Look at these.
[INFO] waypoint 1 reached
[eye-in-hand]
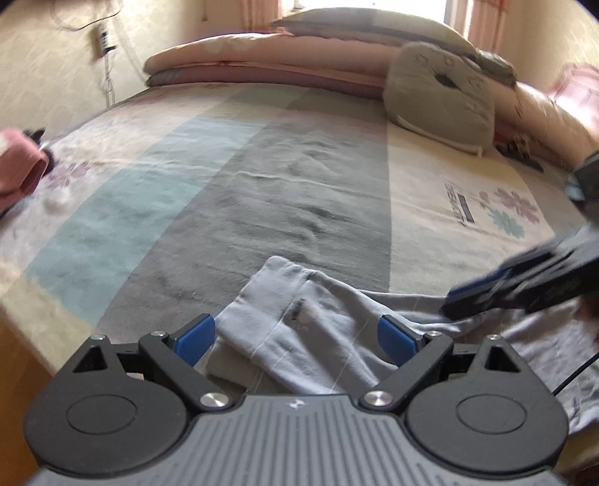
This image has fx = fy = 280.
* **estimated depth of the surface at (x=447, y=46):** 592 mm.
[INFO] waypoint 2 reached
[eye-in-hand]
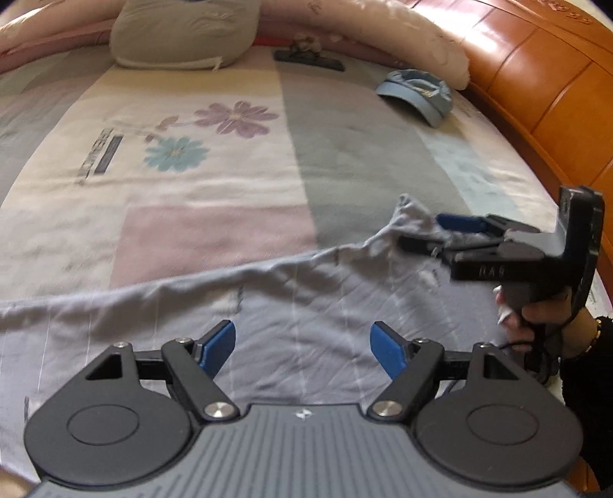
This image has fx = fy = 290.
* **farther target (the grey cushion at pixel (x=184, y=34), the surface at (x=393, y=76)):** The surface at (x=393, y=76).
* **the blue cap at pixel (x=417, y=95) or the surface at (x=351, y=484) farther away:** The blue cap at pixel (x=417, y=95).
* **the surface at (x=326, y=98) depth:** 427 mm.
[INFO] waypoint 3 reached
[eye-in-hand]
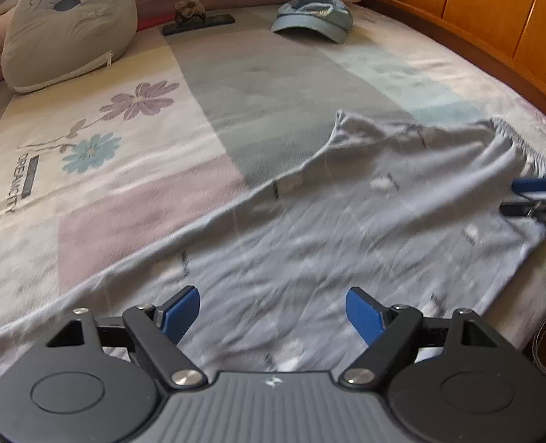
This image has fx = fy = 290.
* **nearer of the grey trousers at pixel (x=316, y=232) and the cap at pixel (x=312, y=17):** The grey trousers.
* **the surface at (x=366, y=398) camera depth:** 52 mm.
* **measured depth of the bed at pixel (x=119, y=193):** 233 mm.
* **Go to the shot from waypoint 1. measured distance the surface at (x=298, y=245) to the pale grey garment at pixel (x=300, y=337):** 106 mm.
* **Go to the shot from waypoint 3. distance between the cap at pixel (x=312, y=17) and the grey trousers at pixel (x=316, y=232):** 507 mm.
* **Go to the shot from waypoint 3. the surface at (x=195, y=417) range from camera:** 47 mm.
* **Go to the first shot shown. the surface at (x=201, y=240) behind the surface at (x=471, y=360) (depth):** 191 mm.
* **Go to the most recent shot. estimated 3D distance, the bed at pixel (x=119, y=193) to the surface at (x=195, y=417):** 230 mm.
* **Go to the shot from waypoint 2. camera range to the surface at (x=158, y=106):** 319 mm.
